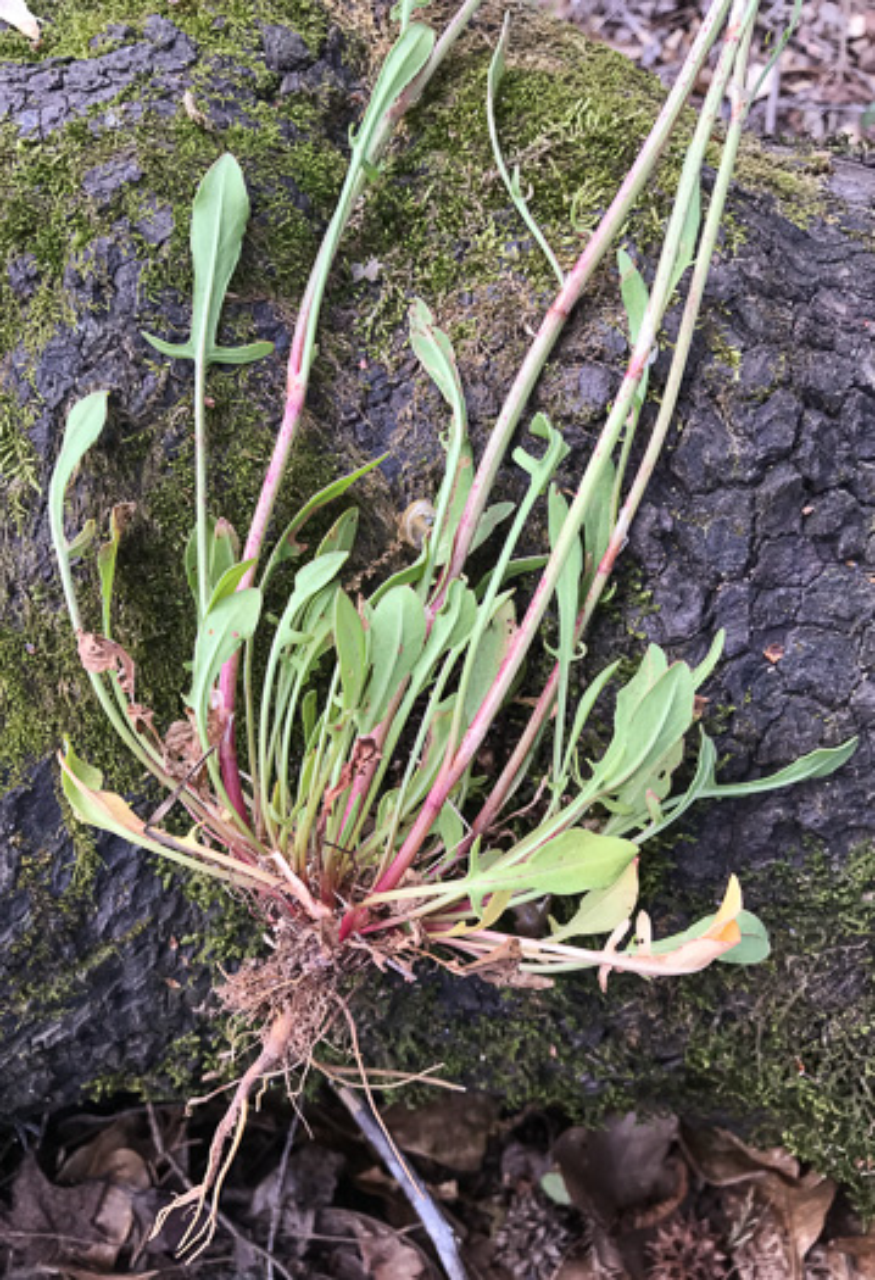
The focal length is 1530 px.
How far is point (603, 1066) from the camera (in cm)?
25.9
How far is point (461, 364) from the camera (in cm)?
23.8
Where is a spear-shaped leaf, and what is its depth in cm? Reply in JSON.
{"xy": [498, 152], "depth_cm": 23.8}
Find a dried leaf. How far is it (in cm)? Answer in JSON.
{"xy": [768, 1183], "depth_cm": 27.8}
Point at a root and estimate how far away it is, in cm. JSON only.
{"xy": [283, 1052], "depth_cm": 23.0}
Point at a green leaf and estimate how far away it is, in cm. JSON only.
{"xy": [564, 615], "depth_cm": 22.2}
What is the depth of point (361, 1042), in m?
0.26
